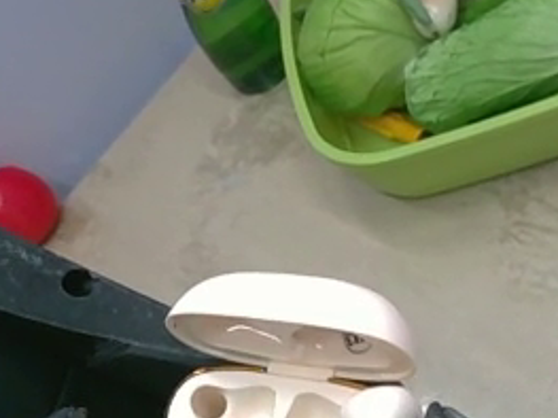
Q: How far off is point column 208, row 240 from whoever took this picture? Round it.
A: 68 centimeters
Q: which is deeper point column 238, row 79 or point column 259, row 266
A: Point column 238, row 79
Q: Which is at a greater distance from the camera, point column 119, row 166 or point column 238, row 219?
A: Point column 119, row 166
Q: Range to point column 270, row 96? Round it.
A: 75 centimeters
